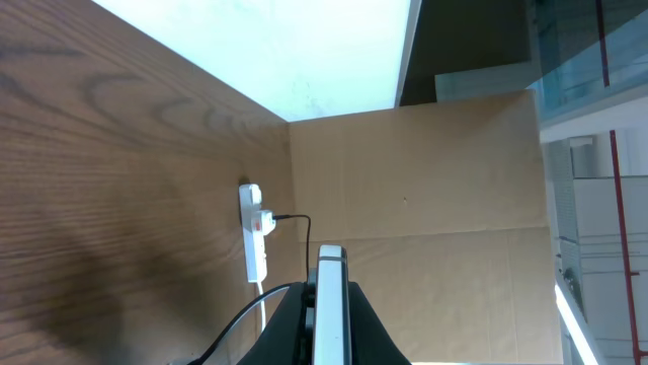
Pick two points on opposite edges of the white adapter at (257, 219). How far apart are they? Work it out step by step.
Actual size ≈ 20.6 cm
Edges: (254, 184), (264, 278)
Size in pixels = sqrt((264 - 254)^2 + (278 - 184)^2) = 95 px
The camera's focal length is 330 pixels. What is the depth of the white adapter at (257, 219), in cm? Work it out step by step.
Distance from the camera = focal length * actual size / size in pixels = 330 * 20.6 / 95 = 71.6 cm
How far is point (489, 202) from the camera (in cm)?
98.4
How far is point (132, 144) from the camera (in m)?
0.40
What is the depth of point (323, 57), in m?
0.55
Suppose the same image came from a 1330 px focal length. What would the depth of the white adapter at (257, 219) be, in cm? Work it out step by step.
Distance from the camera = focal length * actual size / size in pixels = 1330 * 20.6 / 95 = 288.4 cm
